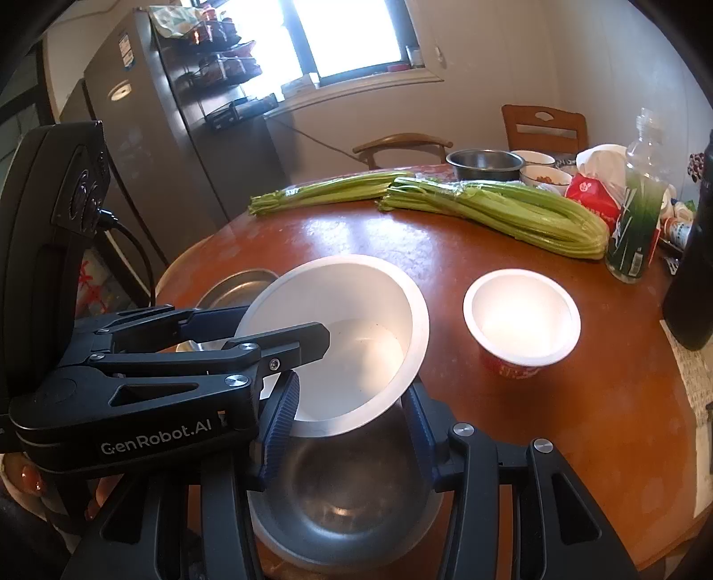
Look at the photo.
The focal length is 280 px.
pixel x=446, y=248 camera range (meters)	0.372
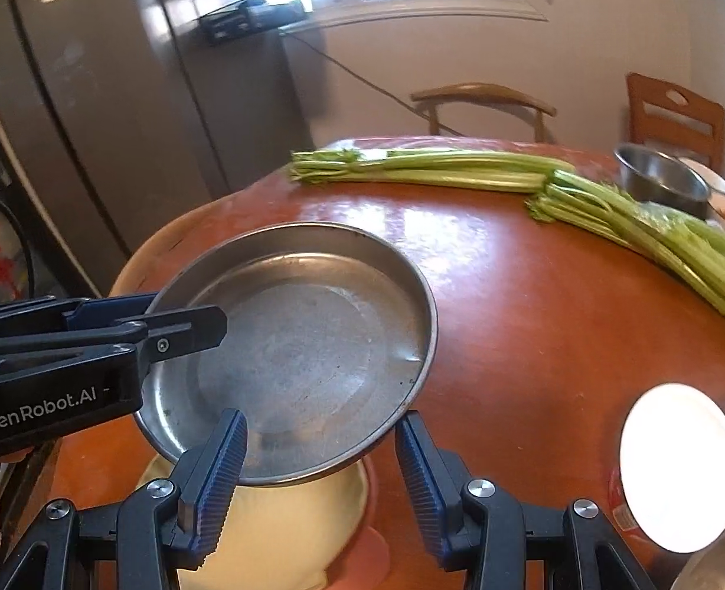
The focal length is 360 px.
pixel x=181, y=255 camera range (meters)	0.454
